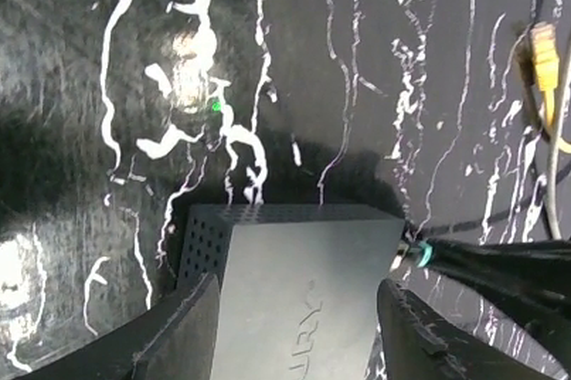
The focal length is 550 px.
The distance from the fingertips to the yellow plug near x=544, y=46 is 26 centimeters.
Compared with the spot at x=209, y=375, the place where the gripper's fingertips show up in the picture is higher.
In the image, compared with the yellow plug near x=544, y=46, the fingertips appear lower.
